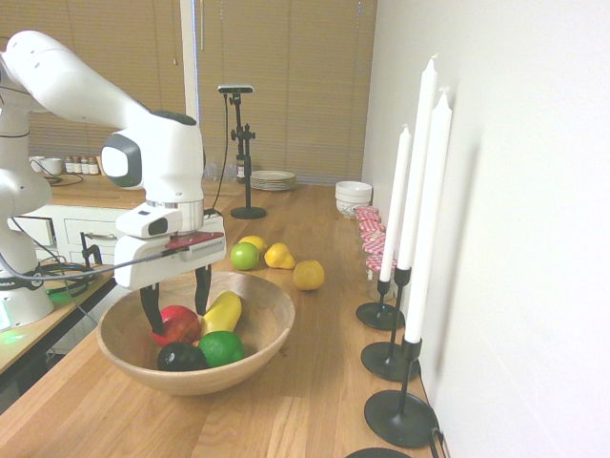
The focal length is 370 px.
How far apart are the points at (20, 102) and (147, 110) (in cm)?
26.8
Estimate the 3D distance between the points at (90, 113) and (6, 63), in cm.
17.5
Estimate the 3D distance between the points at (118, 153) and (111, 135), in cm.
4.4
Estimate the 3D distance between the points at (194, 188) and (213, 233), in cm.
10.8
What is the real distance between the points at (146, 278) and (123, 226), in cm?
8.3
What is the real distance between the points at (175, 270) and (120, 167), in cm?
17.8
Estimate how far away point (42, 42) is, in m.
0.66
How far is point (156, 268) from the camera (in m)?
0.57
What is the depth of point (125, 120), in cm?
71.5
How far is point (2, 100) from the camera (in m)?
0.72
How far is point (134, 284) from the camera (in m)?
0.54
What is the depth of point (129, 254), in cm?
52.2
